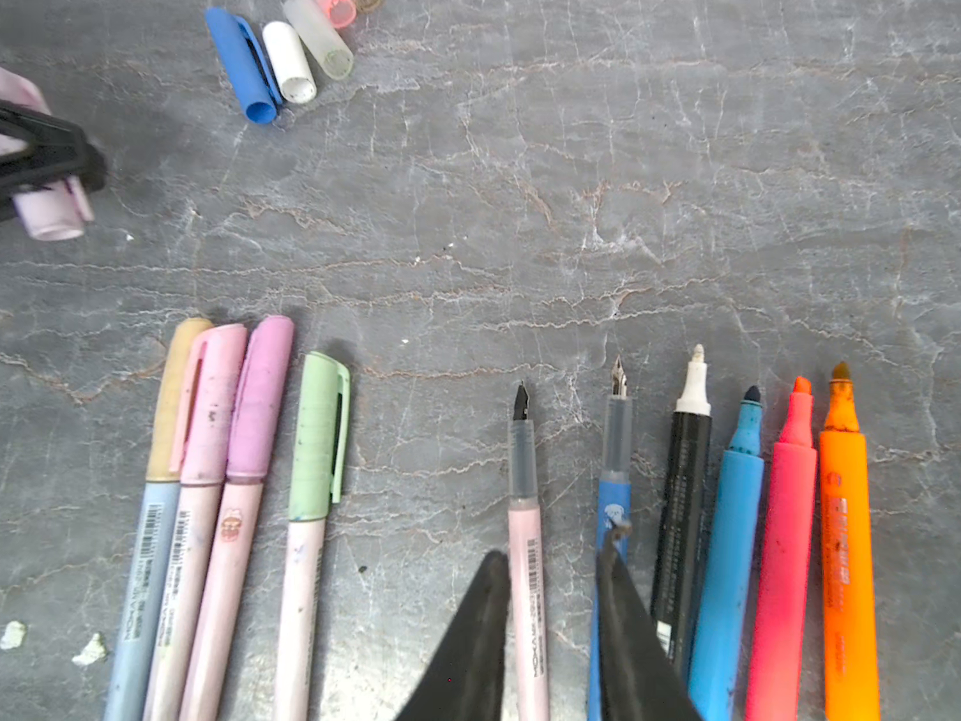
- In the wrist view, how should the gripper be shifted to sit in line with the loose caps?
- About 11.9 cm left and 10.6 cm up.
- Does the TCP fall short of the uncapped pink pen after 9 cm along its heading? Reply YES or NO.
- NO
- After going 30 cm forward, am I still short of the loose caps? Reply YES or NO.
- NO
